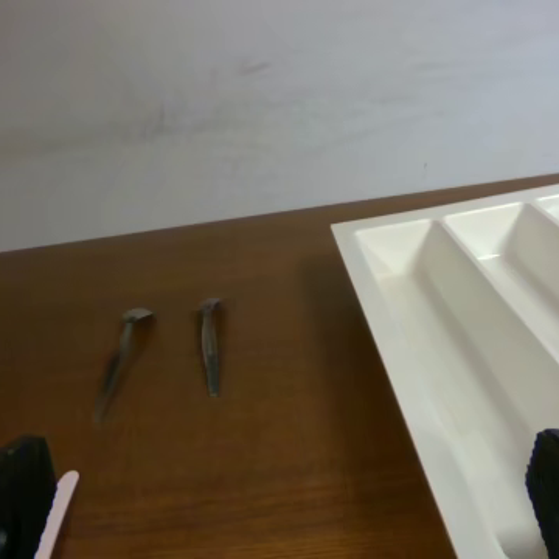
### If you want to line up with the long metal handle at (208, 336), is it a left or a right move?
left

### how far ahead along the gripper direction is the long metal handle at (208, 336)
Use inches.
~11.4 inches

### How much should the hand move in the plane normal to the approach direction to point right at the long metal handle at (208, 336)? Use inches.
2.8 inches left; 6.1 inches down

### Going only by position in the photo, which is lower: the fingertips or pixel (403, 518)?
pixel (403, 518)

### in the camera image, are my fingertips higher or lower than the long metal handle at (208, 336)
lower

